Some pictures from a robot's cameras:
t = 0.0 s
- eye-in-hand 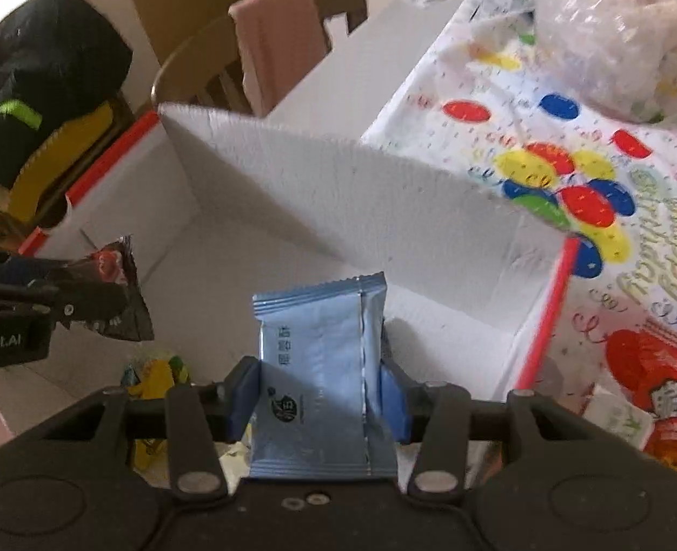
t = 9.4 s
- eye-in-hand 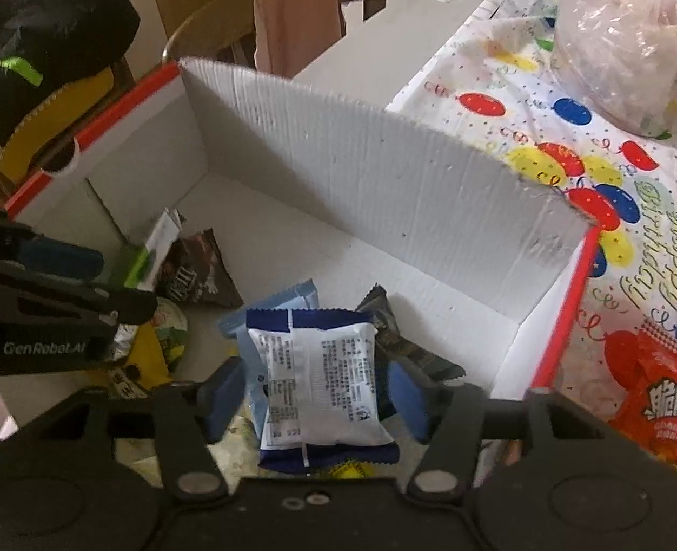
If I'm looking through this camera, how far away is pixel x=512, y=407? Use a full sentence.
Pixel x=512, y=407 appears at a camera distance of 0.085 metres.
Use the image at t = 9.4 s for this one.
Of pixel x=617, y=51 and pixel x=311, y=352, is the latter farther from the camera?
No
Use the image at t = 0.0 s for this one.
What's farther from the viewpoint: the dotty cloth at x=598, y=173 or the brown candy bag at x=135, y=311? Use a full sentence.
Of the dotty cloth at x=598, y=173 and the brown candy bag at x=135, y=311, the more remote from the camera is the dotty cloth.
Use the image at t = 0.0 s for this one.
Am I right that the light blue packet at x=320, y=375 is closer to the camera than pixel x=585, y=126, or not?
Yes
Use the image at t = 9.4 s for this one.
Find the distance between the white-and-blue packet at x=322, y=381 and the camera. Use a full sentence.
In camera coordinates, the white-and-blue packet at x=322, y=381 has a depth of 0.175 metres.
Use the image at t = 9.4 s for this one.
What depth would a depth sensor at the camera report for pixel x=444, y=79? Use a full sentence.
The distance from the camera to pixel x=444, y=79 is 0.364 metres.
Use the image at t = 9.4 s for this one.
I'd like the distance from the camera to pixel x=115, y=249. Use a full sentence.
The distance from the camera to pixel x=115, y=249 is 0.259 metres.
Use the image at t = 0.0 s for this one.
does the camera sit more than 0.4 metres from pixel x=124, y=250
No
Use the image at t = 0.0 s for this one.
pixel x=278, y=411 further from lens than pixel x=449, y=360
No
